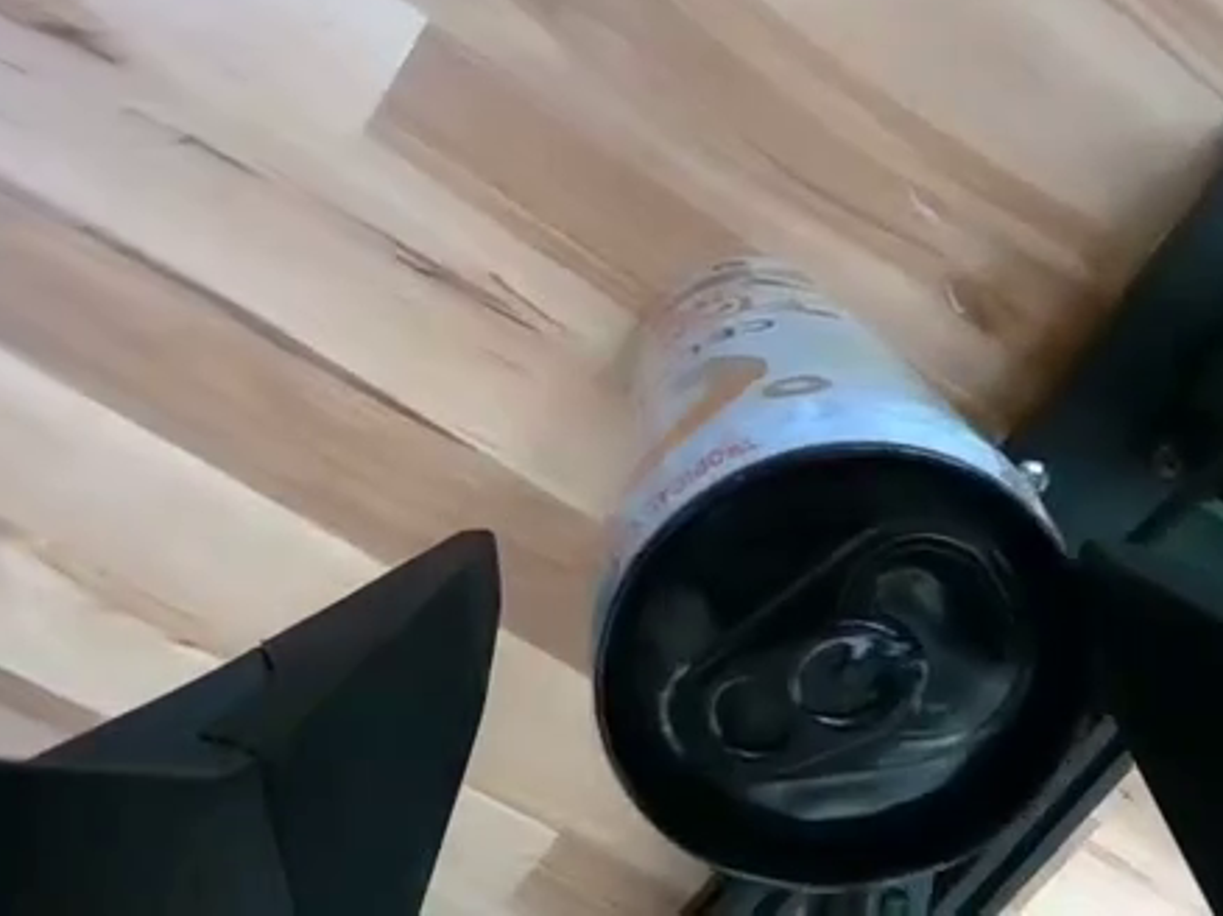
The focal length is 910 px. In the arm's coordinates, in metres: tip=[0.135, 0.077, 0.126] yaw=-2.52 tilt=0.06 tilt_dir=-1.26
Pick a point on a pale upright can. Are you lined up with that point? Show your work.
Pale upright can: pixel (836, 640)
Going straight down, the gripper lands at: (811, 566)
Gap right in the picture: about 0.002 m
Gap up in the picture: about -0.004 m
Picture right, in the arm's axes = (cos(yaw), sin(yaw)) = (cos(-2.52), sin(-2.52)) = (-0.813, -0.582)
Picture up, in the arm's axes = (-sin(yaw), cos(yaw)) = (0.582, -0.813)
Move = gap right * picture right + gap up * picture up = 0.002 * (-0.813, -0.582) + (-0.004) * (0.582, -0.813) = (-0.004, 0.002) m
New position = tip + move = (0.135, 0.077) + (-0.004, 0.002) = (0.131, 0.079) m
Length of the move = sqrt((-0.004)^2 + 0.002^2) = 0.004 m
Lined up (within 0.02 m)? 0.004 < 0.02, so yes
